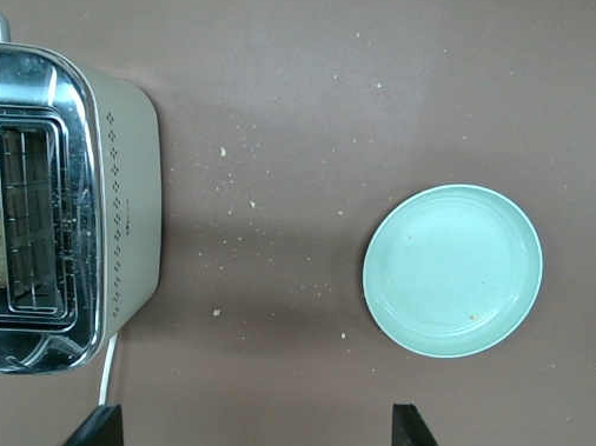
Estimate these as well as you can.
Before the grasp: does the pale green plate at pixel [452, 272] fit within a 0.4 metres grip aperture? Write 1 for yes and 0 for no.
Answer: 1
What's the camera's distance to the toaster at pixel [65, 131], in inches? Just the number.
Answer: 12.5
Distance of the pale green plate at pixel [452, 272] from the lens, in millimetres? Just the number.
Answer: 519
